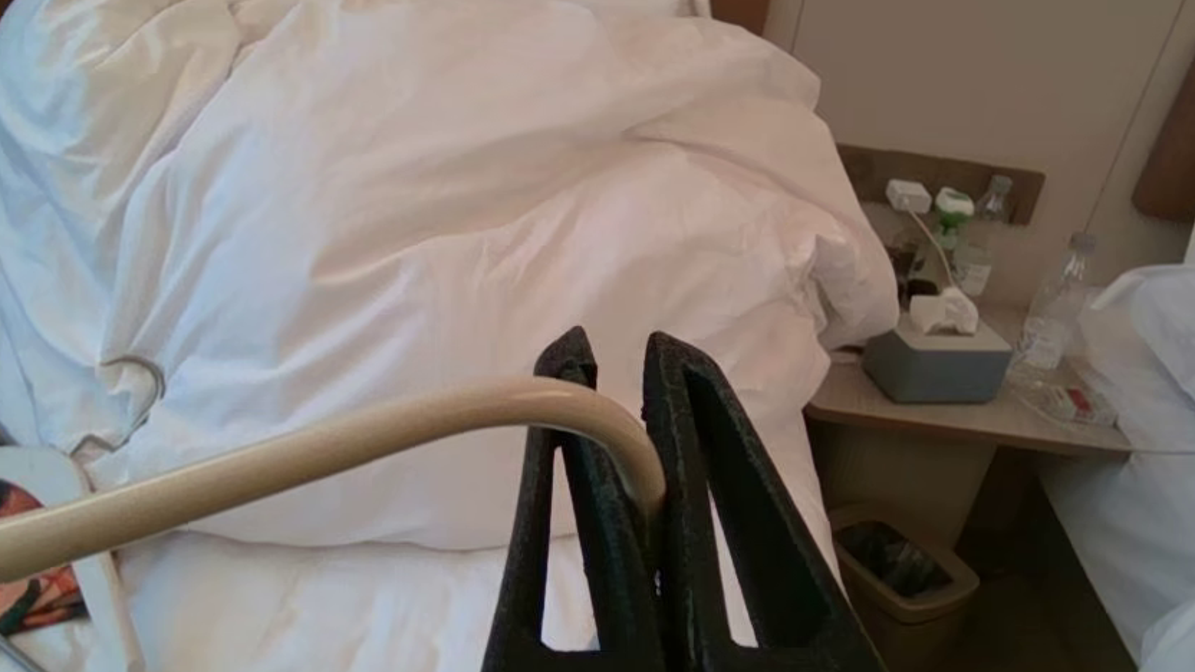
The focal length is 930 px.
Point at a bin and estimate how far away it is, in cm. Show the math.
Location: (909, 583)
Opposite edges: (860, 505), (948, 649)
Size in the image = √((948 − 860)² + (649 − 505)²) = 169 px
Actual size ≈ 24.3 cm
Depth = focal length × actual size ÷ size in the image = 930 × 24.3 ÷ 169 = 133.7 cm
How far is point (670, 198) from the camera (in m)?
0.87
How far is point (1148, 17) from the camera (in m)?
1.37
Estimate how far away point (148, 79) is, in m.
0.78
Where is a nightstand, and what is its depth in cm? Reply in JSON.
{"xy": [904, 454], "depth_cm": 140.6}
